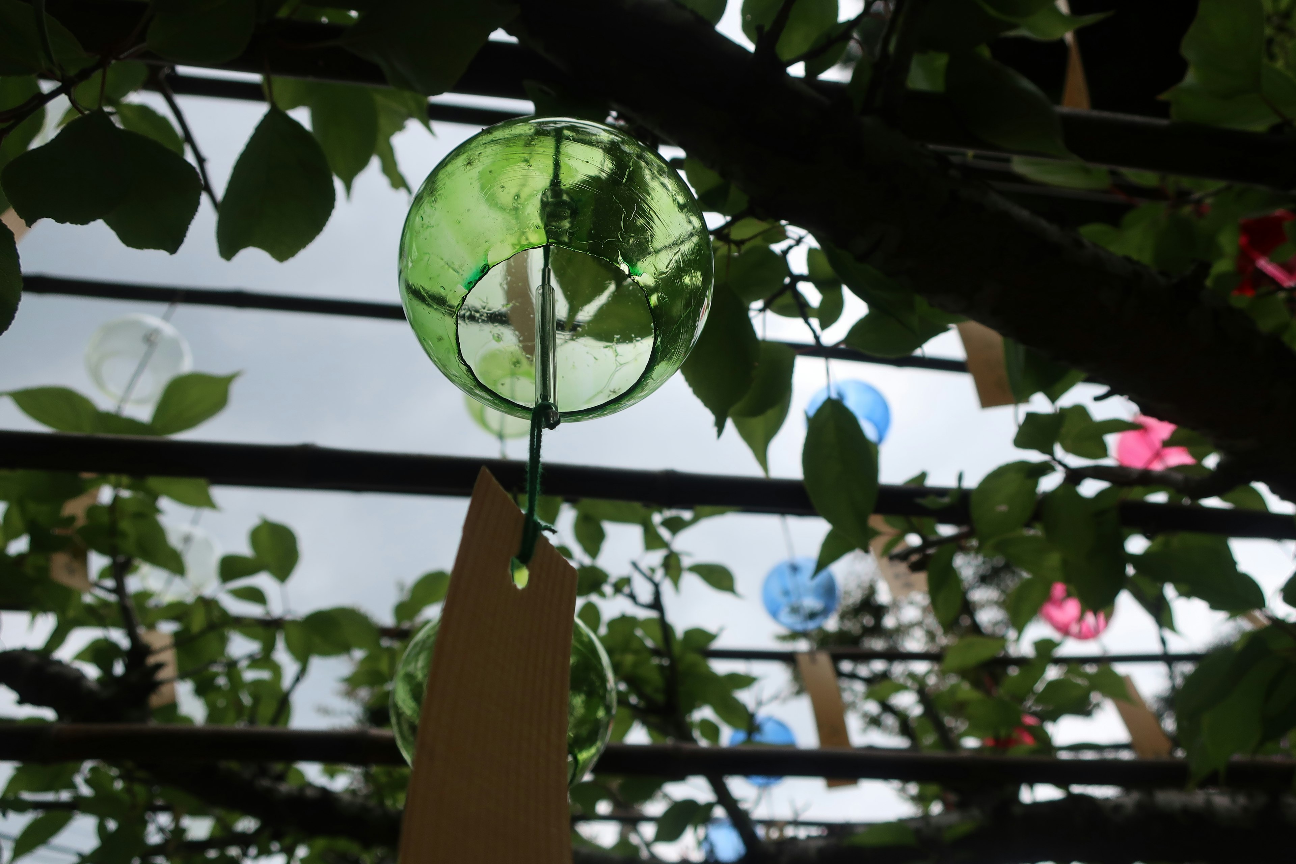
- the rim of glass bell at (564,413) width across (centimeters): 6
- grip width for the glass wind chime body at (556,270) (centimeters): 8
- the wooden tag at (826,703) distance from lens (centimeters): 87
